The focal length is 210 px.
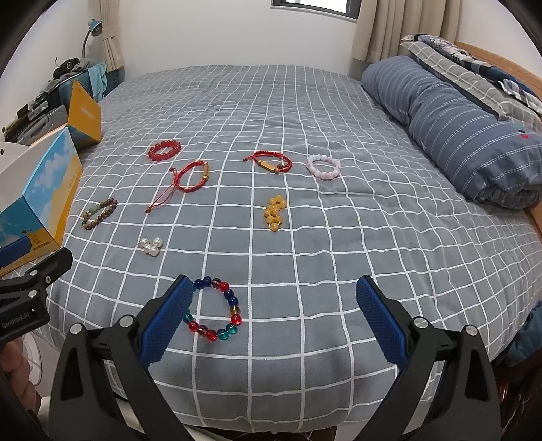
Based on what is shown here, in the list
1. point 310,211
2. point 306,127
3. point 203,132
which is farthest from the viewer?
point 306,127

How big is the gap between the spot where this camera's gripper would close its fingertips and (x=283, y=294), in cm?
7.9

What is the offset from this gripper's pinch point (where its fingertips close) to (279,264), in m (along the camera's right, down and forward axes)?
(0.003, 0.010, 0.093)

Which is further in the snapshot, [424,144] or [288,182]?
[424,144]

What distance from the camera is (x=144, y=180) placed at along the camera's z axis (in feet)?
0.96

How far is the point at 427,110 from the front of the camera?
41.6 cm

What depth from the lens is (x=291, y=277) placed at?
212mm

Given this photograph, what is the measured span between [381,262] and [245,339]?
18.0cm

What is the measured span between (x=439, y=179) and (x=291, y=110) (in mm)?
467

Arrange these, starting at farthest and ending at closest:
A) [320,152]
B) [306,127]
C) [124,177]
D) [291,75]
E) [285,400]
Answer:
[291,75] > [306,127] > [320,152] > [124,177] > [285,400]

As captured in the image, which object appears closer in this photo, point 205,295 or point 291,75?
point 205,295

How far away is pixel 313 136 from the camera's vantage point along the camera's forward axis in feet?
1.49

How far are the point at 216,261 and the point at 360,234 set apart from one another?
0.594ft

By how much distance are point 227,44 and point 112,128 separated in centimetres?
80.2

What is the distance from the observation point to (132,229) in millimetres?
232

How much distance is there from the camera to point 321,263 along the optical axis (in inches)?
8.96

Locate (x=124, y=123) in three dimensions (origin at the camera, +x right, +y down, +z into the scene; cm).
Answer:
(-50.6, -32.4, 50.3)

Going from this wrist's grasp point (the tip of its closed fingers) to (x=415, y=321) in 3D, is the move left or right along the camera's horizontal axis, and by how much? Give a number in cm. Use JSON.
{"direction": "right", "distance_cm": 5.5}

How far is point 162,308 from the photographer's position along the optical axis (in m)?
0.08

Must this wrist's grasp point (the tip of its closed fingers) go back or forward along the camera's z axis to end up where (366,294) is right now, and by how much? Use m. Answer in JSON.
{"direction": "back", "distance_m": 0.029}

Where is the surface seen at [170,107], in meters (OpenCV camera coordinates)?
(-0.373, -0.398, 0.585)

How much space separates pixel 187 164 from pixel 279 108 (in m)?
0.41

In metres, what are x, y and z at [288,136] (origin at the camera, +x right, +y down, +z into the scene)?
(0.025, -0.186, 0.436)

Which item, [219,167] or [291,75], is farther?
[291,75]

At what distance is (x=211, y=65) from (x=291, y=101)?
0.66 metres

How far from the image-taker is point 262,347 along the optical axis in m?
0.16

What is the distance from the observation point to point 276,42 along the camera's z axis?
2.724 ft
